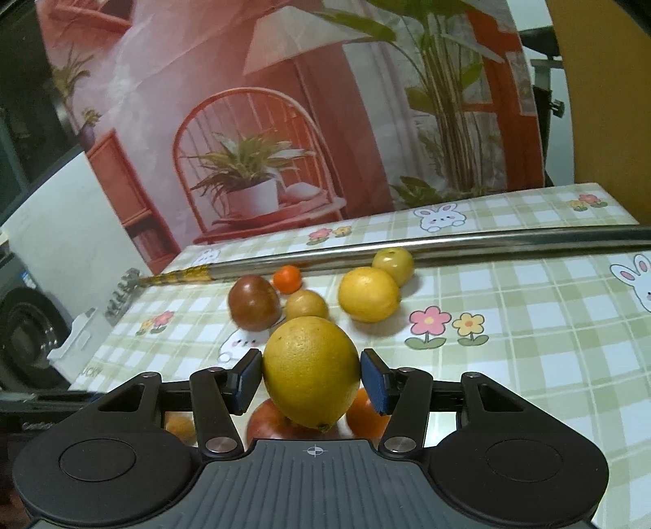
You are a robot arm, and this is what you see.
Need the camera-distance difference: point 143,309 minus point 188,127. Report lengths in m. Estimated -0.114 m.
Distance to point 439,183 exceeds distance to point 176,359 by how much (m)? Something like 0.254 m.
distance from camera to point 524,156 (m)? Somewhere near 0.514 m.
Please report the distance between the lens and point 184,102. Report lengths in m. It's roughly 0.605 m from the lens.
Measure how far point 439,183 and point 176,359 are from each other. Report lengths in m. ~0.629 m
